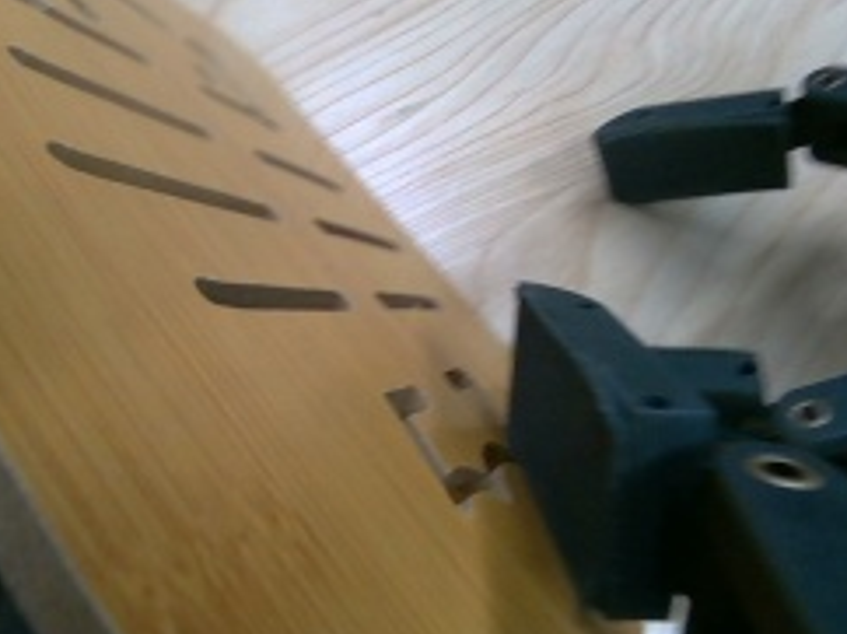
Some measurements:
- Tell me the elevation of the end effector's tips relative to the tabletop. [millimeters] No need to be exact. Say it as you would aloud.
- Thirty-eight millimetres
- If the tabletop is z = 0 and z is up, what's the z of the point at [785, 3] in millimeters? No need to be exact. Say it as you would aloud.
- Zero millimetres
